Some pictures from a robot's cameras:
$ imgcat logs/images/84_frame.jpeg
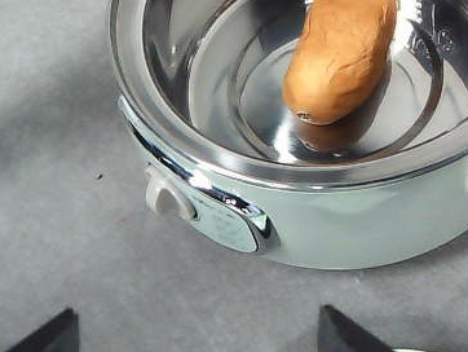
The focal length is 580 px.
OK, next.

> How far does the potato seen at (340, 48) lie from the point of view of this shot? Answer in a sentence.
The potato seen at (340, 48) has a depth from the camera of 33.0 centimetres.
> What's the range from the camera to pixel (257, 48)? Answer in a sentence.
From the lens, pixel (257, 48) is about 41.8 centimetres away.
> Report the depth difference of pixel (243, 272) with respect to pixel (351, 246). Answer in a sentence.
Relative to the camera, pixel (243, 272) is deeper than pixel (351, 246) by 7.7 centimetres.
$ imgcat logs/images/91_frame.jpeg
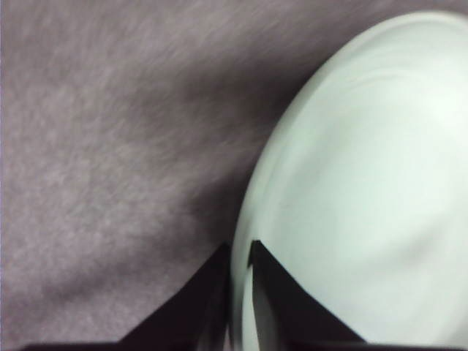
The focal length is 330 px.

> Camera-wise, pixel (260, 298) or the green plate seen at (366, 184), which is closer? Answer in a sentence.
Depth-wise, of pixel (260, 298) and the green plate seen at (366, 184), the nearer is pixel (260, 298).
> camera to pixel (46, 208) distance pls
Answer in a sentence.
The distance between the lens and pixel (46, 208) is 11.4 centimetres.
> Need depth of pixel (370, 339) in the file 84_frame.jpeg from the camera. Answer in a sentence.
The z-distance from the camera to pixel (370, 339) in the file 84_frame.jpeg is 11.0 centimetres.
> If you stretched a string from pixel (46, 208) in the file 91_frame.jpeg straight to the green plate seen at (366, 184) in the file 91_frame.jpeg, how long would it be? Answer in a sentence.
Measured point to point, pixel (46, 208) in the file 91_frame.jpeg and the green plate seen at (366, 184) in the file 91_frame.jpeg are 13.4 centimetres apart.
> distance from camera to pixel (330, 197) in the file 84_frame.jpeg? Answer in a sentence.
The estimated depth of pixel (330, 197) in the file 84_frame.jpeg from the camera is 26.5 centimetres.
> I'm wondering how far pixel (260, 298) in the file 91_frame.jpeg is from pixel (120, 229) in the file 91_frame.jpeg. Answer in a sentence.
Between pixel (120, 229) in the file 91_frame.jpeg and pixel (260, 298) in the file 91_frame.jpeg, the distance is 6.0 centimetres.
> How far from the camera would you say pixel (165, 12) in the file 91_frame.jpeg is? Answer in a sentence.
Relative to the camera, pixel (165, 12) in the file 91_frame.jpeg sits at a depth of 11.5 centimetres.
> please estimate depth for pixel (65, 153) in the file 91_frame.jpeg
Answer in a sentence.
Looking through the camera, pixel (65, 153) in the file 91_frame.jpeg is about 11.3 centimetres away.
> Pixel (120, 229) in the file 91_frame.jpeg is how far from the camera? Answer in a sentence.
Pixel (120, 229) in the file 91_frame.jpeg has a depth from the camera of 12.4 centimetres.
